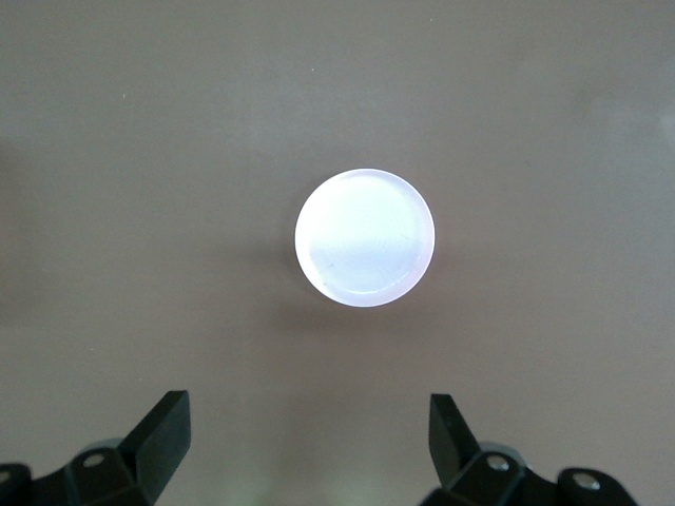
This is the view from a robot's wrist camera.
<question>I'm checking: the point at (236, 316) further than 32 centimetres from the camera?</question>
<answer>Yes</answer>
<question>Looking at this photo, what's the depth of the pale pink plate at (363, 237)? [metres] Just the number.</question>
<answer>0.55</answer>
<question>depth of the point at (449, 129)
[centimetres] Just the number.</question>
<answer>54</answer>
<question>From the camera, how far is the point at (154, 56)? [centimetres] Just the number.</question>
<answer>51</answer>
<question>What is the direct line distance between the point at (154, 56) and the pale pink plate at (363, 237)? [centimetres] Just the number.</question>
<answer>35</answer>
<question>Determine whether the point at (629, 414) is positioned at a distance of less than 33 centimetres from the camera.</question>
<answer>No</answer>
